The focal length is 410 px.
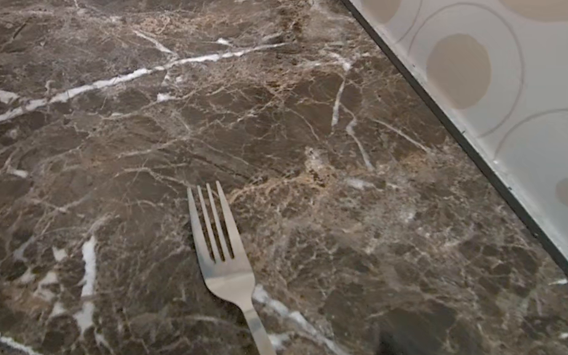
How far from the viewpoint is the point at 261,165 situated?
0.238 m

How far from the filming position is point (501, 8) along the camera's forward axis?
13.47 inches

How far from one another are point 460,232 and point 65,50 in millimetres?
250

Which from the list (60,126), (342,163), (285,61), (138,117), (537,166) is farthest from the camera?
(537,166)

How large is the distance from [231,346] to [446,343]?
95 millimetres

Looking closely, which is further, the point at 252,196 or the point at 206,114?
the point at 206,114

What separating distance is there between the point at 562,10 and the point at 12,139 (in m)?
0.347

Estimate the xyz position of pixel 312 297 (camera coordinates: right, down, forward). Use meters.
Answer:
(0.010, 0.049, 0.206)

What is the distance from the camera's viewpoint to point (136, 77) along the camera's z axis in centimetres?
24.6

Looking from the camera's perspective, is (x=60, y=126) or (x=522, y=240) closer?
(x=60, y=126)

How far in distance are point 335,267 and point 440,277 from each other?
2.05 inches

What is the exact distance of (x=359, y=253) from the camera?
0.228 meters

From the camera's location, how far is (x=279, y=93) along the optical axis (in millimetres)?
276

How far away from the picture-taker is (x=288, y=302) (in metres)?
0.201

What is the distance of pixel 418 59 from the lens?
0.412 meters

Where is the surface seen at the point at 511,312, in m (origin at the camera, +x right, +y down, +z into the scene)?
(0.099, 0.056, 0.237)

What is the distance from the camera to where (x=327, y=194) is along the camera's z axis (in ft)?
0.793

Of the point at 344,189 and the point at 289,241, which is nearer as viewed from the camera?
the point at 289,241

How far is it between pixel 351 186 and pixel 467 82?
183 mm

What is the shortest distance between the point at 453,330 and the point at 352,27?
0.212 metres

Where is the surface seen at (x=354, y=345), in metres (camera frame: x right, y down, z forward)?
(0.026, 0.065, 0.201)

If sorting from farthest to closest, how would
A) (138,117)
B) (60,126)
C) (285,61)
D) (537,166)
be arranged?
(537,166) → (285,61) → (138,117) → (60,126)

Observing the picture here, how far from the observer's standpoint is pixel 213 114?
24.8cm
